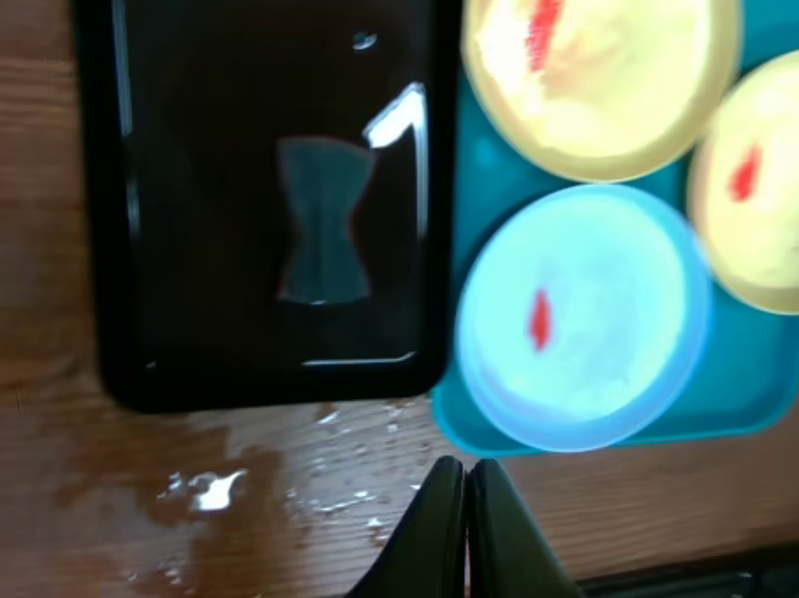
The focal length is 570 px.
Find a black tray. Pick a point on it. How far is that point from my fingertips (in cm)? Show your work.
Where the fingertips would meet: pixel (463, 485), depth ≈ 9.5 cm
Black tray: pixel (268, 71), depth ≈ 31.8 cm
Ahead = object depth - fingertip depth = 31.8 - 9.5 = 22.3 cm
Right of the fingertips ≈ -11.1 cm
Down from the fingertips ≈ -15.2 cm
Total distance = sqrt(ahead^2 + right^2 + down^2) = sqrt(22.3^2 + (-11.1)^2 + (-15.2)^2) = 29.2 cm
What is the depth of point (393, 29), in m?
0.33
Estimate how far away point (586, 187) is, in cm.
37.2
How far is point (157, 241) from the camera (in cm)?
32.0
